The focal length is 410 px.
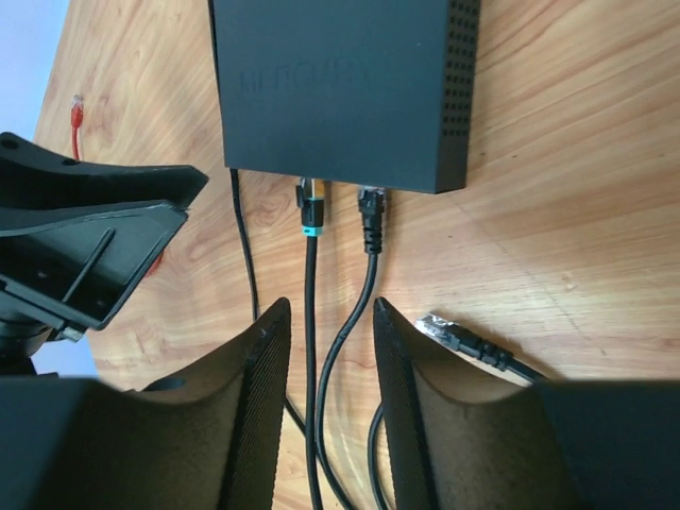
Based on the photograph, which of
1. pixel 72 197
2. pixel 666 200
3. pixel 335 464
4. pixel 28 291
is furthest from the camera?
pixel 335 464

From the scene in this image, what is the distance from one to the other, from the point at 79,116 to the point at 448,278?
556 millimetres

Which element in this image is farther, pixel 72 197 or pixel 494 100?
pixel 72 197

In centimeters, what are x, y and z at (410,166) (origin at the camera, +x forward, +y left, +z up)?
(16.8, -3.1, 3.5)

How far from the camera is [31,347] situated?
27.1 centimetres

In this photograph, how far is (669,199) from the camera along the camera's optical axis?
131mm

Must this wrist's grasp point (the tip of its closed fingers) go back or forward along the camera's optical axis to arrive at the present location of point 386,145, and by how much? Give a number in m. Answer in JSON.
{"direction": "forward", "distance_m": 0.025}

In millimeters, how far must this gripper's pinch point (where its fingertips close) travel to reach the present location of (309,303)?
98

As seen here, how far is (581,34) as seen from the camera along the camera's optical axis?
138mm

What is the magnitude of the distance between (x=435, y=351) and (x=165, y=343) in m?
0.465

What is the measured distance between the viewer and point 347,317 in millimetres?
235

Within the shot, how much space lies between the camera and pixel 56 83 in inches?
23.43

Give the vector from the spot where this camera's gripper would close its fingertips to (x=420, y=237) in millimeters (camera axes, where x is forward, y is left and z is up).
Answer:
(53, -43, 28)

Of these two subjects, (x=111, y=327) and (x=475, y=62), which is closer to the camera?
(x=475, y=62)

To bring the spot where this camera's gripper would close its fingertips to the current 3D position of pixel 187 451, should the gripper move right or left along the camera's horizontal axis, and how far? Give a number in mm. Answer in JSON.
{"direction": "left", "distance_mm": 19}

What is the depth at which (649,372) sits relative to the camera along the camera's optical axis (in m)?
0.144

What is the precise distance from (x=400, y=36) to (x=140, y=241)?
148mm

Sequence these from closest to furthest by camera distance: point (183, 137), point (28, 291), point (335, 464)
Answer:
point (28, 291) → point (335, 464) → point (183, 137)

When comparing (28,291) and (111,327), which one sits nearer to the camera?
(28,291)

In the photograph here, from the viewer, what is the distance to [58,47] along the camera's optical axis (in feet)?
1.809

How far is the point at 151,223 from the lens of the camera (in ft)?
0.631

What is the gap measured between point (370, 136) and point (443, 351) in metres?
0.112

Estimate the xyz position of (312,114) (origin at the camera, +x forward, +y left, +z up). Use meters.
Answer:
(0.201, 0.011, 0.068)

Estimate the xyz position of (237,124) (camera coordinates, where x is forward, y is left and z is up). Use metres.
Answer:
(0.248, 0.059, 0.078)

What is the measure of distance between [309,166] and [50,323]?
160 millimetres

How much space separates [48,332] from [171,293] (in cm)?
17.7

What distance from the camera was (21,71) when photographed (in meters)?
0.606
